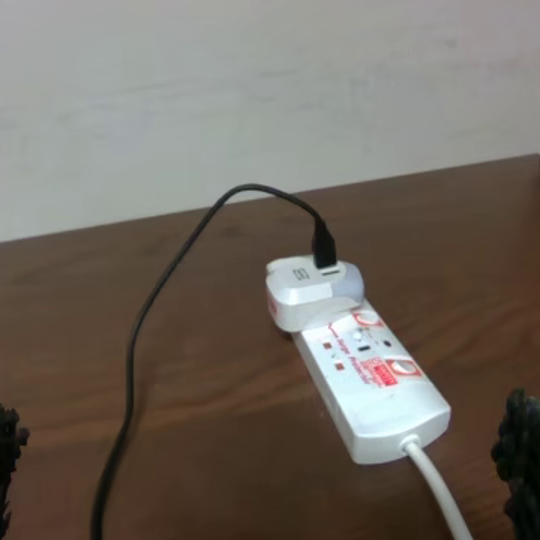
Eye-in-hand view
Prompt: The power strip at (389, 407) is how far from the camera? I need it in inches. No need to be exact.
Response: 11 inches.

